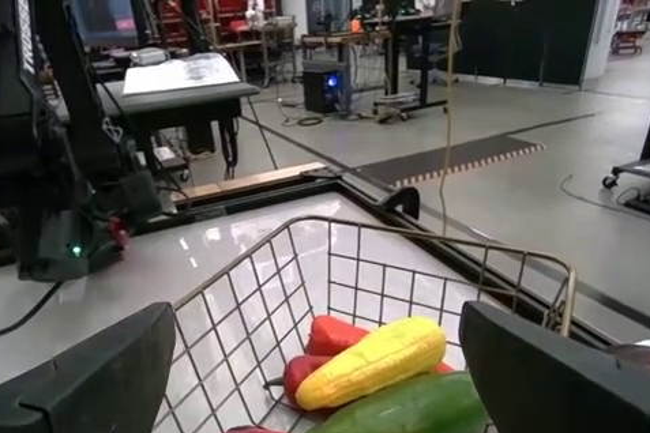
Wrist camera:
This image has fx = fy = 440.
Would a leftward move of the gripper carry it toward the cucumber at [408, 417]? Reply YES or NO. NO
How should the cucumber at [408, 417] be displaced, using the camera's left/right, up/down and forward/back directions, so that it sits where the yellow corn at [372, 361] is? left: 20 millimeters, up: 33 millimeters, forward: 17 millimeters
